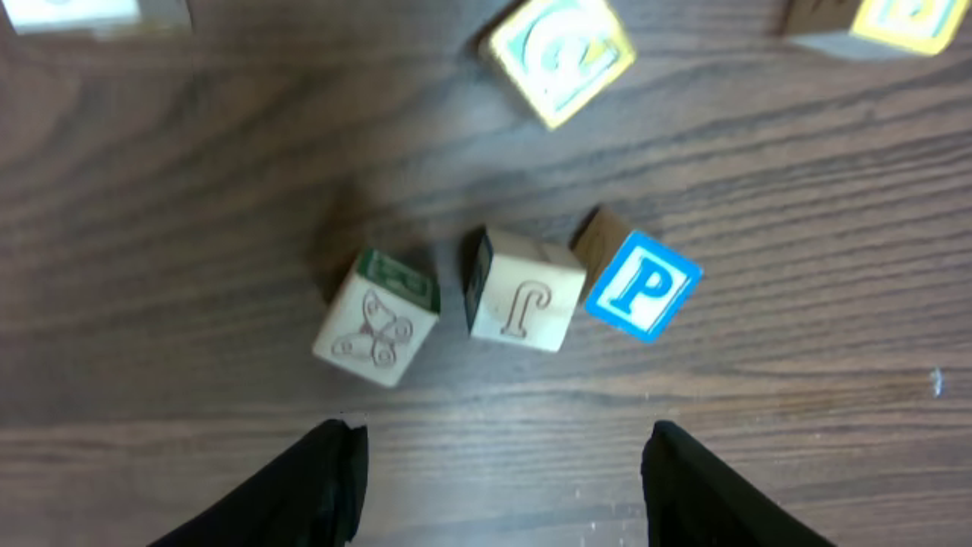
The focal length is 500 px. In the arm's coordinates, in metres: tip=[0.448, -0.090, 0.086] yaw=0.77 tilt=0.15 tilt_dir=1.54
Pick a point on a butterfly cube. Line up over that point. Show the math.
Butterfly cube: pixel (377, 316)
Going straight down, the gripper lands at: (460, 295)
Gap right in the picture ≈ -0.026 m
Gap up in the picture ≈ 0.000 m
Picture right, in the arm's axes = (cos(yaw), sin(yaw)) = (cos(0.77), sin(0.77)) = (0.718, 0.696)
Picture up, in the arm's axes = (-sin(yaw), cos(yaw)) = (-0.696, 0.718)
Move = gap right · picture right + gap up · picture up = -0.026 · (0.718, 0.696) + 0.000 · (-0.696, 0.718) = (-0.019, -0.018) m
Goal = tip + move = (0.448, -0.090) + (-0.019, -0.018) = (0.429, -0.108) m
Length of the move = √((-0.019)² + (-0.018)²) = 0.026 m
Lined up before moving (within 0.02 m)? 0.026 ≥ 0.02, so no
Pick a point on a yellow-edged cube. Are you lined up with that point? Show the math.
Yellow-edged cube: pixel (561, 55)
Going straight down, the gripper lands at: (460, 295)
Gap right in the picture ≈ 0.026 m
Gap up in the picture ≈ 0.073 m
Picture right, in the arm's axes = (cos(yaw), sin(yaw)) = (cos(0.77), sin(0.77)) = (0.718, 0.696)
Picture up, in the arm's axes = (-sin(yaw), cos(yaw)) = (-0.696, 0.718)
Move = gap right · picture right + gap up · picture up = 0.026 · (0.718, 0.696) + 0.073 · (-0.696, 0.718) = (-0.032, 0.071) m
Goal = tip + move = (0.448, -0.090) + (-0.032, 0.071) = (0.416, -0.019) m
Length of the move = √((-0.032)² + 0.071²) = 0.078 m
Lined up (within 0.02 m)? 0.078 ≥ 0.02, so no
